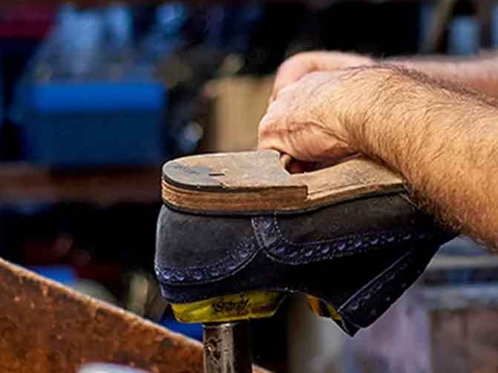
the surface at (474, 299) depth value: 3.2 metres
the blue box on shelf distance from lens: 4.3 metres
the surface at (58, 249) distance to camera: 4.7 metres
